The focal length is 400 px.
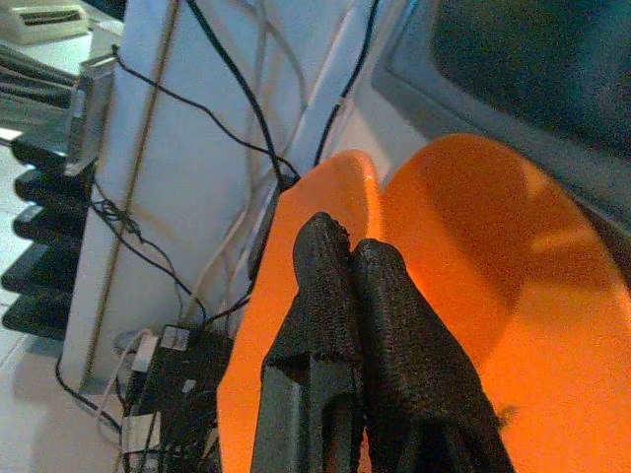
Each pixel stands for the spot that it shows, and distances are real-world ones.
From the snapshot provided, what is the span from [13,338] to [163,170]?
0.506 metres

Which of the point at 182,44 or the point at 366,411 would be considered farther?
the point at 182,44

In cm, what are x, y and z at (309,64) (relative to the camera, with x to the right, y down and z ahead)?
(-1.1, -19.9, 44.3)

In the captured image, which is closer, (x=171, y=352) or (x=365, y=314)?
(x=365, y=314)

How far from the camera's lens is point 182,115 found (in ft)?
1.447

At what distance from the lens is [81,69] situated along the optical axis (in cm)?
37.6

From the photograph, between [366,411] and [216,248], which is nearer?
[366,411]

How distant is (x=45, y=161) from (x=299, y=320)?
22.44 inches

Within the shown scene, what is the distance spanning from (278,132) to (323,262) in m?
0.421

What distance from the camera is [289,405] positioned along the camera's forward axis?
0.194 ft

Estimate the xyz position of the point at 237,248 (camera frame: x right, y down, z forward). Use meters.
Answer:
(-0.114, 0.012, 0.552)

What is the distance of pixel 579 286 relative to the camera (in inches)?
4.79

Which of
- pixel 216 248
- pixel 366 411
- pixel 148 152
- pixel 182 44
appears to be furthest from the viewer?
pixel 216 248

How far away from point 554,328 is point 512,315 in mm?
20

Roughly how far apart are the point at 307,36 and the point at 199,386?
18.33 inches

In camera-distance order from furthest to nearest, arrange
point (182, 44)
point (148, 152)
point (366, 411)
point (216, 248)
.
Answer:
point (216, 248)
point (148, 152)
point (182, 44)
point (366, 411)

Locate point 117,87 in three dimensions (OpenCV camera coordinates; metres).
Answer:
(-0.213, -0.163, 0.414)

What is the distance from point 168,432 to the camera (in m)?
0.529

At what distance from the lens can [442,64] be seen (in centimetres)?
29.4

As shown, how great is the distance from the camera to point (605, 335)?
111 mm

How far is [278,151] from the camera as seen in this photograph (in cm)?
48.5

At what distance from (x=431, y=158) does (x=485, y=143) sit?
0.144 feet

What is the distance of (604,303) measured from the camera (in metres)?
0.112
